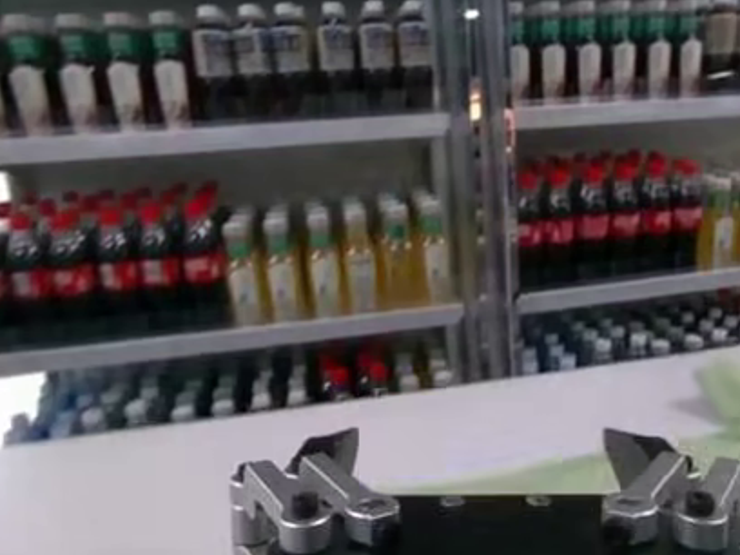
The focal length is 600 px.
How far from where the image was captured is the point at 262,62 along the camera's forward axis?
1085 mm

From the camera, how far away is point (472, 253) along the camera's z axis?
1.093m

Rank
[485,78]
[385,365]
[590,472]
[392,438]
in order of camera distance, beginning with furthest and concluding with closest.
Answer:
[385,365] > [485,78] > [392,438] > [590,472]

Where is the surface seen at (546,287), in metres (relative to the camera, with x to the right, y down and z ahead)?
(0.364, 0.020, 1.186)

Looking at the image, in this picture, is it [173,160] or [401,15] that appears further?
[173,160]

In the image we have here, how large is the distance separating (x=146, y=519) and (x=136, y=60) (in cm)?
84.3

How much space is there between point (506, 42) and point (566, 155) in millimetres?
556

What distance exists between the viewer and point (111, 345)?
1127 mm

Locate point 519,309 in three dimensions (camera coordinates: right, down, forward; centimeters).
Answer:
(30.0, 6.3, 116.1)

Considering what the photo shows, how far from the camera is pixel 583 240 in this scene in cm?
117.7

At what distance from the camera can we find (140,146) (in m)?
1.076

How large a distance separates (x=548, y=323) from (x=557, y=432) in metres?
0.911

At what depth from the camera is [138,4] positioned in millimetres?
1338

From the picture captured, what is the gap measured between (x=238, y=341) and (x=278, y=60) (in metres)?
0.509

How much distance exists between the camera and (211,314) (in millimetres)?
1159

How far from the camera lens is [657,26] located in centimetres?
112.3

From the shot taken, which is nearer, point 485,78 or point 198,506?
point 198,506
